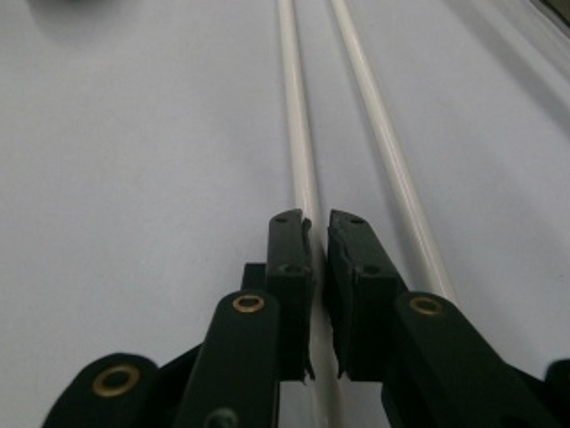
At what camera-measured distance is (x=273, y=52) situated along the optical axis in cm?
13.5

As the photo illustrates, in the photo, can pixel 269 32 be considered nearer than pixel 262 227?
No

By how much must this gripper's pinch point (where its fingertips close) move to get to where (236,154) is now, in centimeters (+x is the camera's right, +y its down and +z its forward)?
(-2.1, -2.5, 0.8)

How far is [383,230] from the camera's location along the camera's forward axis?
4.50 inches

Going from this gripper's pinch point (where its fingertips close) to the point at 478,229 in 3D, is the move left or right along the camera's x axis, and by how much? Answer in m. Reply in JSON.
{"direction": "right", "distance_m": 0.051}

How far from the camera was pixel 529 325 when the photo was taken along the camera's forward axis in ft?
0.351

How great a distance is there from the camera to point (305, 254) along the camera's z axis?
8.0cm

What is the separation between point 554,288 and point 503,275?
0.015 meters

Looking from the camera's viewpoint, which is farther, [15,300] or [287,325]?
[15,300]

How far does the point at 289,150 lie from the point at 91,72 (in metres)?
0.072

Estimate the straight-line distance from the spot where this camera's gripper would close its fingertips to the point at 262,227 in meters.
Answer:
0.013

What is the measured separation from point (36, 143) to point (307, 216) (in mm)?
88

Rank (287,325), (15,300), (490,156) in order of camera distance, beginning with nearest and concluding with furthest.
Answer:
(287,325)
(15,300)
(490,156)

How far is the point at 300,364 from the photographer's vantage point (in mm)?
73

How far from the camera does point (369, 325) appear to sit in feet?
0.238

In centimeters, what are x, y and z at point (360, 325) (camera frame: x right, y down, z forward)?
(1.4, 2.1, 7.3)

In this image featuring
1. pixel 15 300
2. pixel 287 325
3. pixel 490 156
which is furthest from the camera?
pixel 490 156

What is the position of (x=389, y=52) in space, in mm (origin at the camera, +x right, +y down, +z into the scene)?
(37, -57, 137)

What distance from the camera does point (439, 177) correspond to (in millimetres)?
121

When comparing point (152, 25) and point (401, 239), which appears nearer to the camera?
point (401, 239)

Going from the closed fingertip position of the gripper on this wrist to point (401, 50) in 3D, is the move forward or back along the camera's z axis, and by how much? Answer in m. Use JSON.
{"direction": "forward", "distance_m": 0.025}

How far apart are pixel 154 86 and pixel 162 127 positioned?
0.65 inches

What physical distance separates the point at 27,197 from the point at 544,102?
169 millimetres

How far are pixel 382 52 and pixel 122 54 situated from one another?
0.297 ft

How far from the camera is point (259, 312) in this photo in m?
0.066

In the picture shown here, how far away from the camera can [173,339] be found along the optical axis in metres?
0.101

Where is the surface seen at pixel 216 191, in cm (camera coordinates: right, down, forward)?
(-2.1, -0.7, 11.6)
